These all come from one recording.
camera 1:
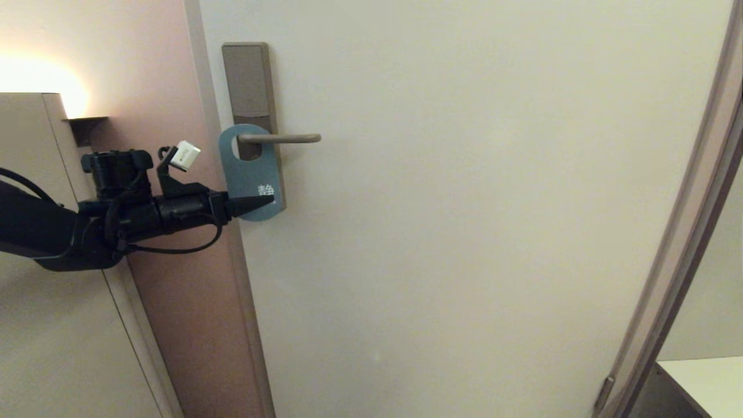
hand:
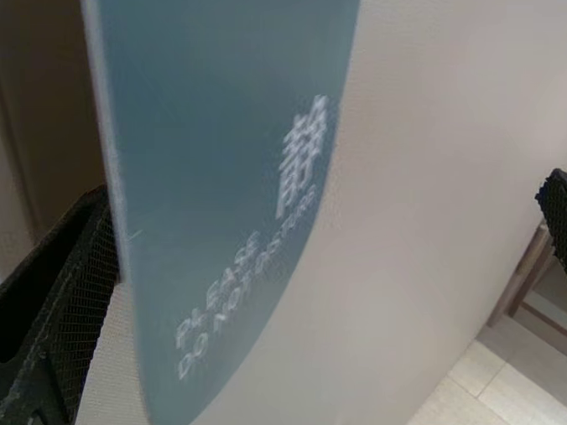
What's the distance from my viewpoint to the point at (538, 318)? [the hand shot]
about 42.7 in
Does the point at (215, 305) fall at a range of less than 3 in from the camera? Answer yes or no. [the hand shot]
no
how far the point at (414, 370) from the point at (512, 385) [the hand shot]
about 14.5 in
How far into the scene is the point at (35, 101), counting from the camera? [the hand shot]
about 5.3 in
